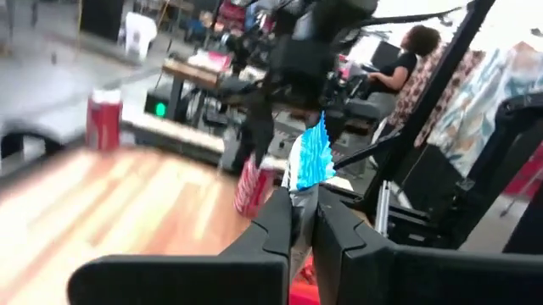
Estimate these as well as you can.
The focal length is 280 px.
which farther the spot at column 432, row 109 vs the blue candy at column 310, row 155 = the spot at column 432, row 109
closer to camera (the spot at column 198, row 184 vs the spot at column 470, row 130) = the spot at column 198, row 184
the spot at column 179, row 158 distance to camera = 0.70 m
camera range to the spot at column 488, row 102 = 2.21 m
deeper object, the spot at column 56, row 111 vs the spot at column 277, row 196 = the spot at column 56, row 111
